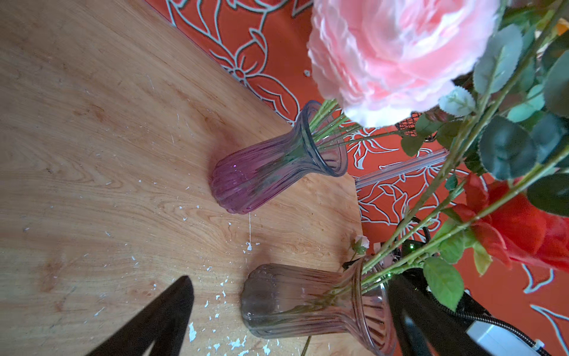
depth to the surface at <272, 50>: 47.2 centimeters
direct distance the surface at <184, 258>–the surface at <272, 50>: 44.1 centimeters
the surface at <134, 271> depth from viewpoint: 24.4 centimeters
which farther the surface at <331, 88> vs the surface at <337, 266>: The surface at <337, 266>
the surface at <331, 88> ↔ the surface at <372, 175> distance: 88.6 centimeters
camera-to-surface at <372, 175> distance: 90.9 centimeters
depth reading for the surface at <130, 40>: 33.0 centimeters
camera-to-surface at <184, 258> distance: 28.9 centimeters
